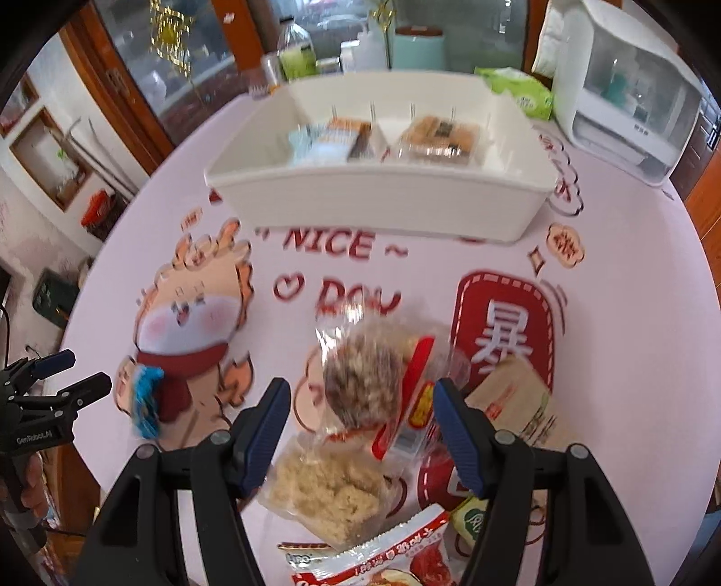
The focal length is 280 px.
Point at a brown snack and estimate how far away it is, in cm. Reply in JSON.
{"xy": [361, 375], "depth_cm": 14.9}
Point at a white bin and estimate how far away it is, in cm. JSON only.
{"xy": [491, 198], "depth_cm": 18.3}
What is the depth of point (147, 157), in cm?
83.0
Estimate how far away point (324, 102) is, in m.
0.33
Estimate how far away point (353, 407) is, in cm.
14.6
